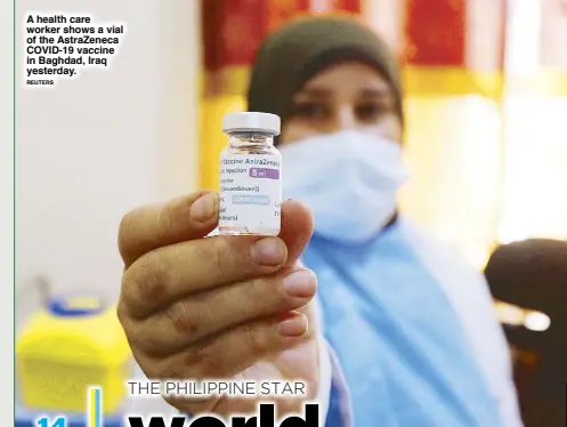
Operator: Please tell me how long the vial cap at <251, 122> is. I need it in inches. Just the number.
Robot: 0.9
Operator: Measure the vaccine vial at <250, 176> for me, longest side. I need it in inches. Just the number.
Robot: 1.8
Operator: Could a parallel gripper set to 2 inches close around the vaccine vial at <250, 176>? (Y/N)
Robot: Y
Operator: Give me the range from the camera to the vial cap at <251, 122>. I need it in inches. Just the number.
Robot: 13.0
